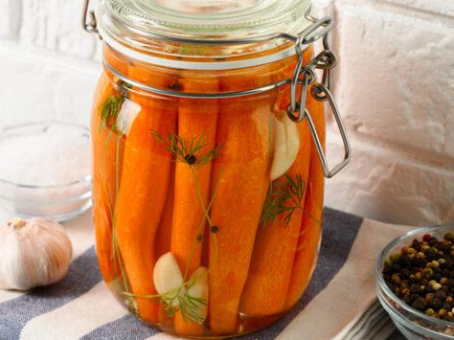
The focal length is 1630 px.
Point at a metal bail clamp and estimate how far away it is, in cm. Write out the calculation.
Pixel: (296, 79)
Opposite edges: (81, 16), (332, 97)
Apparent size = √((332 − 81)² + (97 − 16)²) = 264 px
Real size ≈ 12.2 cm
Depth = focal length × real size ÷ apparent size = 1630 × 12.2 ÷ 264 = 75.3 cm
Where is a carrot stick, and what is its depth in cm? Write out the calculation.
Pixel: (143, 196)
Opposite edges: (141, 317), (148, 74)
Apparent size = √((148 − 141)² + (317 − 74)²) = 243 px
Real size ≈ 11.5 cm
Depth = focal length × real size ÷ apparent size = 1630 × 11.5 ÷ 243 = 77.1 cm
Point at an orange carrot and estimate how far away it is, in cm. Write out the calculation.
Pixel: (192, 188)
Opposite edges: (183, 333), (200, 80)
Apparent size = √((200 − 183)² + (333 − 80)²) = 254 px
Real size ≈ 11.8 cm
Depth = focal length × real size ÷ apparent size = 1630 × 11.8 ÷ 254 = 75.7 cm
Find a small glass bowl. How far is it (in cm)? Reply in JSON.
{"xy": [36, 192], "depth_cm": 89.3}
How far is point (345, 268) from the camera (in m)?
0.840
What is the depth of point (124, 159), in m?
0.771
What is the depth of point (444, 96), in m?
0.831
